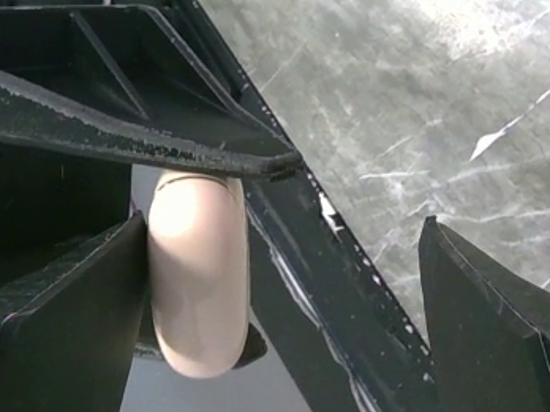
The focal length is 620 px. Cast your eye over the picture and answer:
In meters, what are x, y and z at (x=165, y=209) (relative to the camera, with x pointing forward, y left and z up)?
(0.144, 0.025, -0.001)

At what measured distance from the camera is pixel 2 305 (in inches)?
3.74

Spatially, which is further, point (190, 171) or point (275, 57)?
point (275, 57)

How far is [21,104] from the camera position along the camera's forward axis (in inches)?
5.62

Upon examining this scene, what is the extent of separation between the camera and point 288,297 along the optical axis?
473 millimetres

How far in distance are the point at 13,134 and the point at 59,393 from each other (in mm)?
70

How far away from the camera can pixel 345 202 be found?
0.429 metres

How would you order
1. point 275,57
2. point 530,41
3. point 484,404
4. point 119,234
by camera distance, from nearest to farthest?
point 484,404 → point 119,234 → point 530,41 → point 275,57

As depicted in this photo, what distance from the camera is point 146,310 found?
0.157 meters

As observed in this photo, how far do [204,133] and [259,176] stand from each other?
0.018 m

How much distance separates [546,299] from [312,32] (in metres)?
0.359

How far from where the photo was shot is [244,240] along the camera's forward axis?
0.151 metres

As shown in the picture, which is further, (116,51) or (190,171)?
(116,51)

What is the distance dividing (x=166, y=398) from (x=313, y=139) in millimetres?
308

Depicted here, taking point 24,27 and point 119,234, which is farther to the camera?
point 24,27

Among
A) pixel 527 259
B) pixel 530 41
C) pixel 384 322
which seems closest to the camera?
pixel 530 41

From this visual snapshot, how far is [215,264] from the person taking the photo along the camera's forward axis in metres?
0.143

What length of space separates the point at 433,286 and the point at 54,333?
0.075 m

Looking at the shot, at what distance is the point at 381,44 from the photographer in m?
0.391

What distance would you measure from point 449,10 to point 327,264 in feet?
0.631

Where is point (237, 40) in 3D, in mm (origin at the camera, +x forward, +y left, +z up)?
(476, 29, 129)

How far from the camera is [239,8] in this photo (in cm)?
47.0

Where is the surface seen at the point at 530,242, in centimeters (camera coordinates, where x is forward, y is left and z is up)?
(34.6, -14.4, -2.0)
